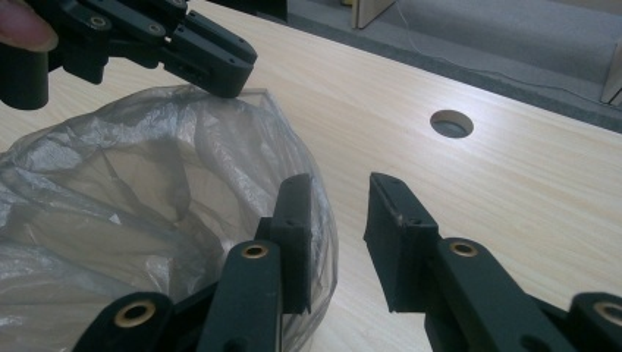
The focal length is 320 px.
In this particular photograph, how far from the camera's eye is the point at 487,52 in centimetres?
162.4

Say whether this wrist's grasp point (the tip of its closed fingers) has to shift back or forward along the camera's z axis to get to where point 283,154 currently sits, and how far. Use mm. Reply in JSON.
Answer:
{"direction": "forward", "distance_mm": 40}

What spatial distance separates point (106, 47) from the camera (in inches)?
5.82

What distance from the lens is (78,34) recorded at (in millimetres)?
143

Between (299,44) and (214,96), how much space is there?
375 millimetres

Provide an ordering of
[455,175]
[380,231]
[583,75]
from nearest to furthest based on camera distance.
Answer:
[380,231] → [455,175] → [583,75]

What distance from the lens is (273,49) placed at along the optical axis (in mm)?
503

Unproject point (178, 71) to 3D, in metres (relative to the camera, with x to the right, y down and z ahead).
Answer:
(-0.068, -0.054, 0.162)

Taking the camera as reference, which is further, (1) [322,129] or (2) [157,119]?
(1) [322,129]

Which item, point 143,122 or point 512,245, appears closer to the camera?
point 143,122

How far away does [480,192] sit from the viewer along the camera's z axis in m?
0.32

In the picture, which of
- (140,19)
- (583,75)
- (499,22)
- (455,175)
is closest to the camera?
(140,19)

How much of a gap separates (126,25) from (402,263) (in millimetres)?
155

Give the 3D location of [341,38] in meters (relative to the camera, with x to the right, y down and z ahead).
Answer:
(0.168, -0.752, 1.746)

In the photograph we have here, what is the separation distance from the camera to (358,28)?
1790mm

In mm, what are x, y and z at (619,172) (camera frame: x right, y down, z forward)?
(322, -4, 331)

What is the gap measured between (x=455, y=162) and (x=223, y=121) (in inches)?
10.82

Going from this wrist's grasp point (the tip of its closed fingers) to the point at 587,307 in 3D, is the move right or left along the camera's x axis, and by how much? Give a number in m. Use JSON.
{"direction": "right", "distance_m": 0.040}

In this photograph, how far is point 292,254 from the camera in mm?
71

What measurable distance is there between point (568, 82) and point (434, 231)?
1.85 meters

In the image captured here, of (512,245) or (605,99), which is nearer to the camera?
(512,245)

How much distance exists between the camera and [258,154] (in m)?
0.15

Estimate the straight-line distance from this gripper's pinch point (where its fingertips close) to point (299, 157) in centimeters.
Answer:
4.3

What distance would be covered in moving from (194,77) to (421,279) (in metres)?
0.14

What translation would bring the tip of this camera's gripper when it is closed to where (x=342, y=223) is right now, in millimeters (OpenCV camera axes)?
(22, 39, 195)

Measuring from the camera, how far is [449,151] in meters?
0.36

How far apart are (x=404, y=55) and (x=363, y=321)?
1623 millimetres
